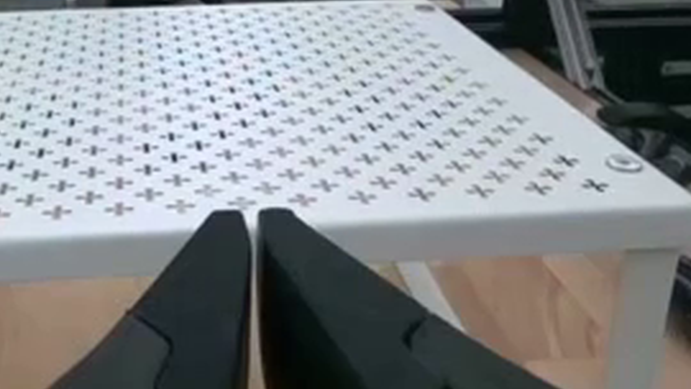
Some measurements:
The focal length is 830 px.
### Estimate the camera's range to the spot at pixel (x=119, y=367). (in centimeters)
Its depth is about 6.5 cm.

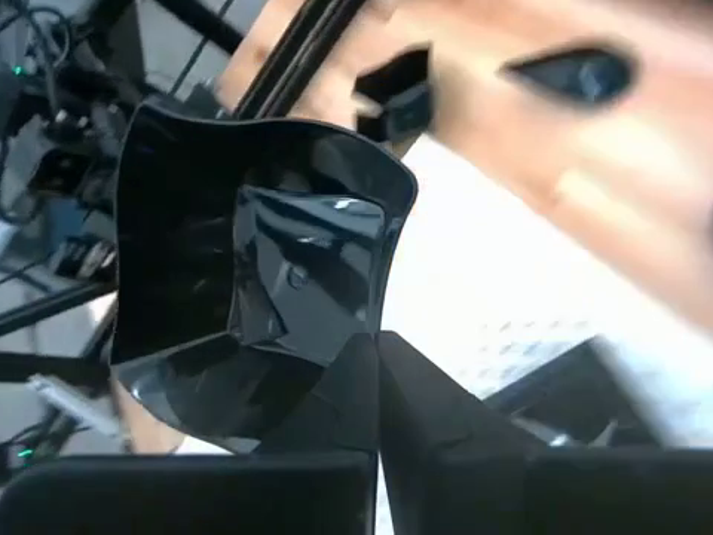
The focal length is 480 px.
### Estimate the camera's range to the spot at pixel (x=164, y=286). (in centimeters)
Its depth is about 14.5 cm.

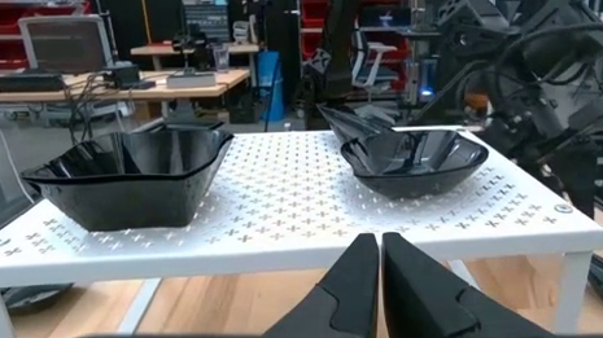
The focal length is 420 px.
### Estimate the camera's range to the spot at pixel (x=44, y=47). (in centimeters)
Its depth is about 283.6 cm.

